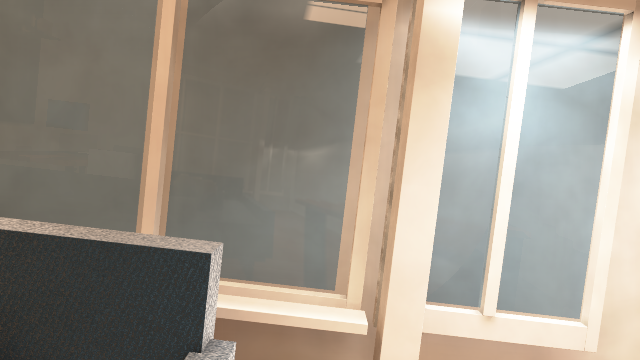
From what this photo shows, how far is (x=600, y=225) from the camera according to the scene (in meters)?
2.065

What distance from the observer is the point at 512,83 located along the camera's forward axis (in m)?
2.030

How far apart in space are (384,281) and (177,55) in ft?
4.310

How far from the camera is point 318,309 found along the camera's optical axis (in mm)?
1967

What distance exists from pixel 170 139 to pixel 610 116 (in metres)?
1.846

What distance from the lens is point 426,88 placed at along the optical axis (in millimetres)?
1830

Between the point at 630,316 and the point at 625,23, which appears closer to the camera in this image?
the point at 625,23

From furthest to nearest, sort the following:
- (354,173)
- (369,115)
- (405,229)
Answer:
(354,173)
(369,115)
(405,229)

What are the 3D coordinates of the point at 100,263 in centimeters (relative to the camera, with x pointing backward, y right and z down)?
(-126.7, -53.7, 20.4)

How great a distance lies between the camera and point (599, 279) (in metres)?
2.062

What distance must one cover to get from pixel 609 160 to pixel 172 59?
1.776 meters

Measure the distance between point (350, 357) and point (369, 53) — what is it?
136.2 cm

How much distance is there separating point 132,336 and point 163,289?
0.141 m

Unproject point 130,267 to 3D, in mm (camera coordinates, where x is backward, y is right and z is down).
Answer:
(-1267, -463, 214)

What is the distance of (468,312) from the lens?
2.087 meters

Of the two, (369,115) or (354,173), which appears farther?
(354,173)

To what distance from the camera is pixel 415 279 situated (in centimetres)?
186.8

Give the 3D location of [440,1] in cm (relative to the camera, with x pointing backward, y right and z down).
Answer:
(-181.2, 42.1, -62.4)

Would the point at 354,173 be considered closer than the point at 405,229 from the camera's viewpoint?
No

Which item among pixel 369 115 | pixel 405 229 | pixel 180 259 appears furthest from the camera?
pixel 369 115

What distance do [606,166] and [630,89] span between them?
0.310 metres

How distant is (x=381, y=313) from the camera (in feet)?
6.481

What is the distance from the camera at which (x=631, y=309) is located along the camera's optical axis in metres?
2.319
